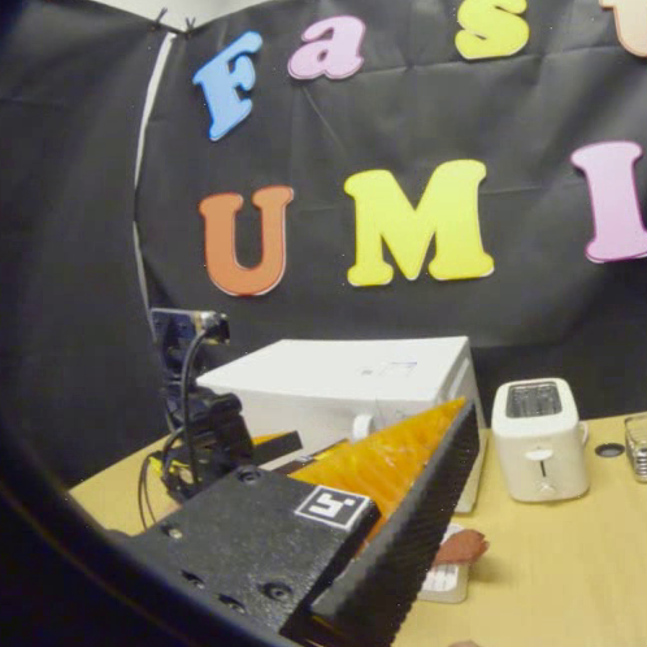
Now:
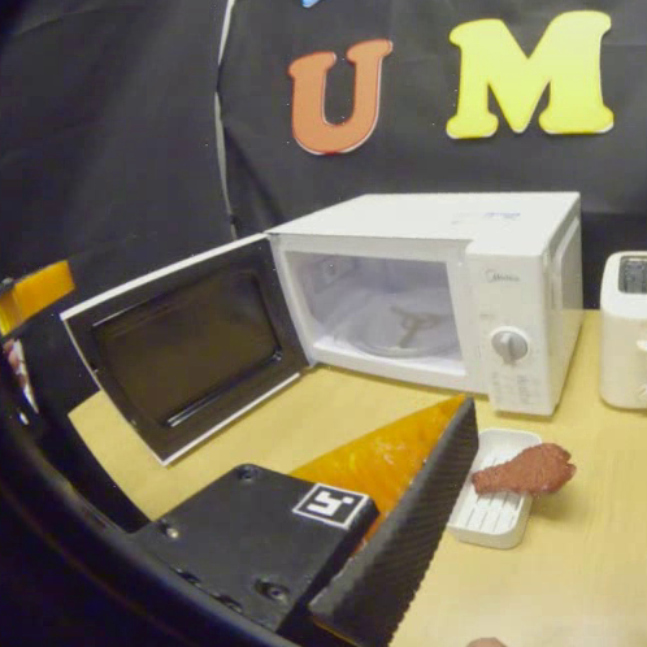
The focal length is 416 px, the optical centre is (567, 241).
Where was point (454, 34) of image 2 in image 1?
[348, 184]
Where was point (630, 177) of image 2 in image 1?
[513, 314]
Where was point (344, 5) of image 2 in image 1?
[248, 143]
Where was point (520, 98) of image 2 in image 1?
[410, 248]
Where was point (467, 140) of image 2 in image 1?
[366, 288]
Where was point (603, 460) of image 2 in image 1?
[520, 539]
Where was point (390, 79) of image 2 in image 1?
[293, 227]
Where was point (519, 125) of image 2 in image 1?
[411, 273]
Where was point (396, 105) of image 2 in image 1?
[301, 253]
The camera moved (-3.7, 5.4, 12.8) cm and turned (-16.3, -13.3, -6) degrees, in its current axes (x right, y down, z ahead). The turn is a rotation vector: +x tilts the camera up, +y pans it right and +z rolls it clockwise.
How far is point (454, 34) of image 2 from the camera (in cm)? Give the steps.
Match in image 1: (348, 184)
Lens distortion: too large to triangulate
Depth by eye ≈ 81.1 cm
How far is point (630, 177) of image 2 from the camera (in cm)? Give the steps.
Match in image 1: (513, 314)
Lens distortion: too large to triangulate
Depth by eye ≈ 82.8 cm
